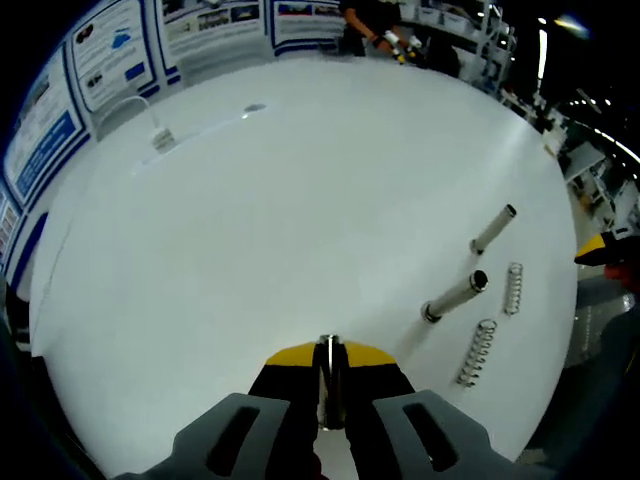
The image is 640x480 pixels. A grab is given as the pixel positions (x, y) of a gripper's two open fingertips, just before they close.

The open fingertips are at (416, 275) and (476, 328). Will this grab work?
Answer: Yes

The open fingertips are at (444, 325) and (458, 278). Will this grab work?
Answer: Yes

